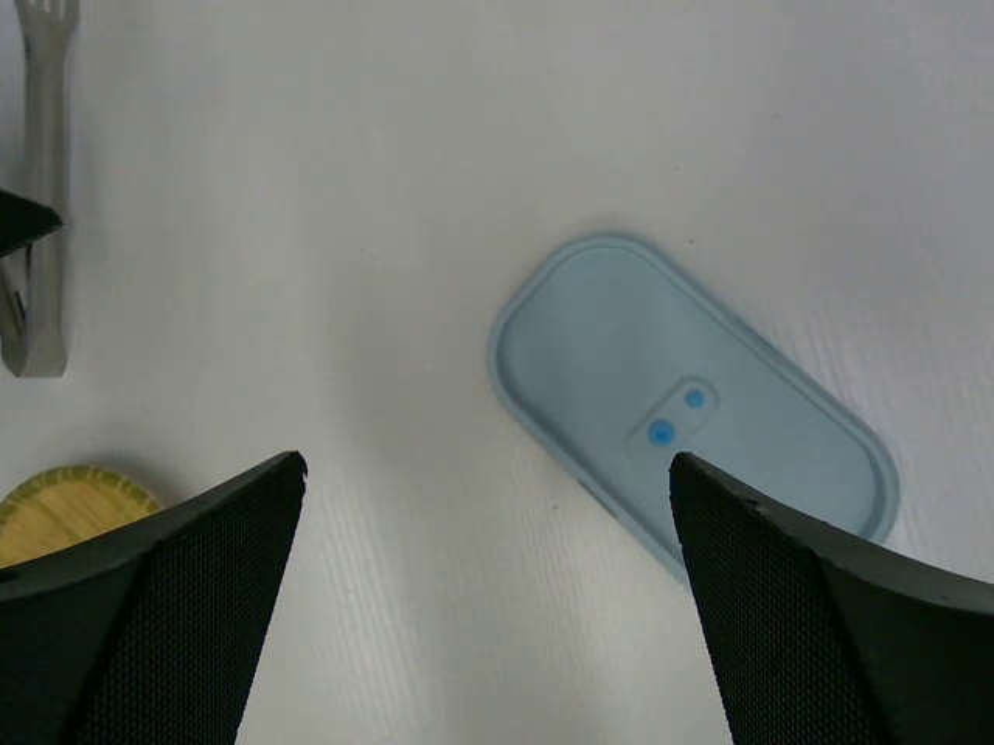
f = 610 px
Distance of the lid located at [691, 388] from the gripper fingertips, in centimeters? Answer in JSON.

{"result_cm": 15.2}

